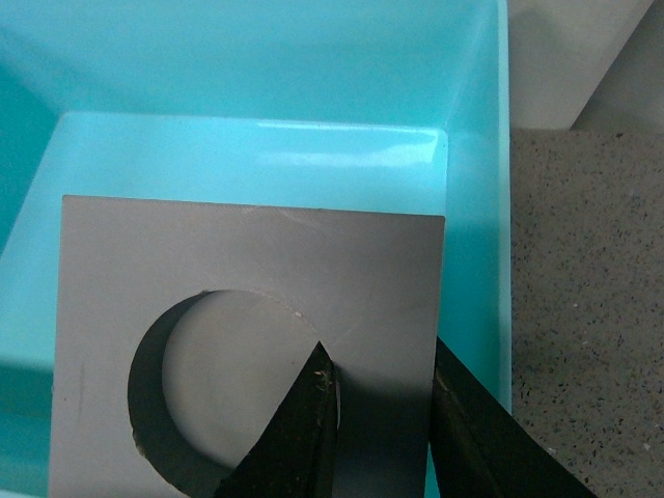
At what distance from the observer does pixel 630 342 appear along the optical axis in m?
0.227

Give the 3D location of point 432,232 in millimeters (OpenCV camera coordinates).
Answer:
(20, -4, 83)

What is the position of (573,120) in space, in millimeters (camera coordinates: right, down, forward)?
(163, -90, 277)

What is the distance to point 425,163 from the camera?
277 millimetres

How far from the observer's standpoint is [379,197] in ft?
0.891

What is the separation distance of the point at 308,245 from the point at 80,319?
0.184 feet

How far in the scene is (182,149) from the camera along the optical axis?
0.986 feet

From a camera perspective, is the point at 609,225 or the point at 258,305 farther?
the point at 609,225

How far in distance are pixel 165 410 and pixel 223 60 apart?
219 millimetres

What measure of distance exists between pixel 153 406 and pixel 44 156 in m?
0.299

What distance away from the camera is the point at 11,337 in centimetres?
26.5

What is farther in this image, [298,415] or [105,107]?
[105,107]

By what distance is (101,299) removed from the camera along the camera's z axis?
0.093 m

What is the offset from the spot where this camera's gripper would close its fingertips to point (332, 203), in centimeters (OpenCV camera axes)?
(-0.8, -5.6, 17.3)

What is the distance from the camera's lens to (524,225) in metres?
0.256

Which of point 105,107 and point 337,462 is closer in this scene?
point 337,462

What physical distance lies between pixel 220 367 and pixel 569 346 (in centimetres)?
20.8

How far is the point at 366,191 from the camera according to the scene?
0.274 m

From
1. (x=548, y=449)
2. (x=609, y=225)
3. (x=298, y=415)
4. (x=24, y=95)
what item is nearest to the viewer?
(x=298, y=415)

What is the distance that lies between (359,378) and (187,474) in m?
0.047

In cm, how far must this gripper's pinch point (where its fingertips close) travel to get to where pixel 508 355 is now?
5.9

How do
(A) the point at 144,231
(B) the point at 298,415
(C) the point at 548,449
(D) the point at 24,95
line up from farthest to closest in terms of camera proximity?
(D) the point at 24,95 > (C) the point at 548,449 > (A) the point at 144,231 > (B) the point at 298,415

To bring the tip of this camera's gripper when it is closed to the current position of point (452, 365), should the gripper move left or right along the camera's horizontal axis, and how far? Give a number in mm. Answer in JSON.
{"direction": "right", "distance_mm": 17}

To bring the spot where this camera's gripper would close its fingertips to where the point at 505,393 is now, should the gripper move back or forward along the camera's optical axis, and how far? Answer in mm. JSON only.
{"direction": "forward", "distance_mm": 30}

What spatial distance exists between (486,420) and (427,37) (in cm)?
20.7

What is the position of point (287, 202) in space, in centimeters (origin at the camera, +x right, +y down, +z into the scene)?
(-3.0, -3.4, 27.7)

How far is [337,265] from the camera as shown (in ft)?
0.278
